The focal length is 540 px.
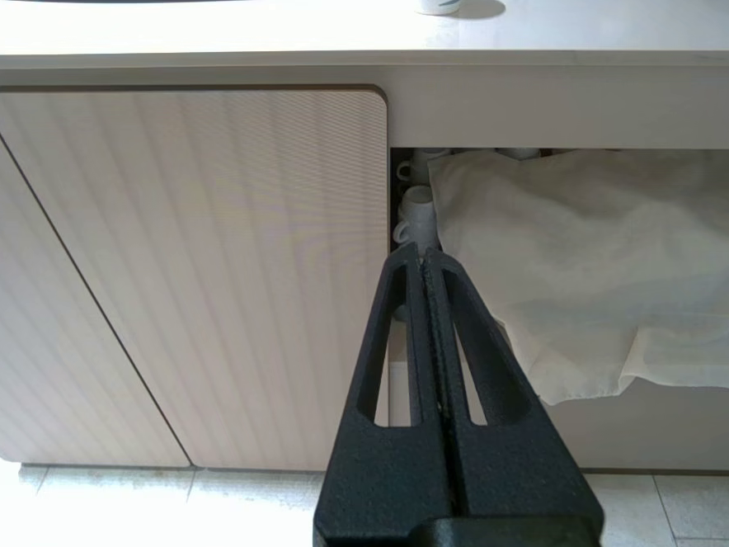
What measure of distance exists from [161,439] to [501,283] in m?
0.708

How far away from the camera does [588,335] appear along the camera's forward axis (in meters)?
0.845

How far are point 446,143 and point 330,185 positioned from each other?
13.3 cm

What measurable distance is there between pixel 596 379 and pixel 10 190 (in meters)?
0.839

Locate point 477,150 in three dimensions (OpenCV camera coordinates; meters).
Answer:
(0.181, -0.196, 0.857)

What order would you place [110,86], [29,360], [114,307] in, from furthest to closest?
[29,360] → [114,307] → [110,86]

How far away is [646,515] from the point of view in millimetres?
1040

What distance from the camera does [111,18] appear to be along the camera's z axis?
576 millimetres

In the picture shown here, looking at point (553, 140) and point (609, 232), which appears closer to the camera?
point (553, 140)

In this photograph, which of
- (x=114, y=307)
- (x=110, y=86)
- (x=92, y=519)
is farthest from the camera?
(x=92, y=519)

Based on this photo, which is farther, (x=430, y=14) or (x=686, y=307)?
(x=686, y=307)

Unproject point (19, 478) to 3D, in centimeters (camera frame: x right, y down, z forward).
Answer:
(-73.1, 43.4, 113.7)

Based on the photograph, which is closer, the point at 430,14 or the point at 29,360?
the point at 430,14

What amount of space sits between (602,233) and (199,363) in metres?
0.644

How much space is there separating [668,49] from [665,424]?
27.86 inches

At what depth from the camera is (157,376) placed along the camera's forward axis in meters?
0.881

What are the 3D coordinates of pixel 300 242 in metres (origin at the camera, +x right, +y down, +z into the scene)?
(-0.077, -0.038, 0.655)

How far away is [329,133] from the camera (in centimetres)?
55.0

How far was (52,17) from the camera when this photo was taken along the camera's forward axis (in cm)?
58.2

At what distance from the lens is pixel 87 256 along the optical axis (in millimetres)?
695

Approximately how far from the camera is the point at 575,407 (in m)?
0.910

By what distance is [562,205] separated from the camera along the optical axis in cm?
80.9

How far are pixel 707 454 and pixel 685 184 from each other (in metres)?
0.565
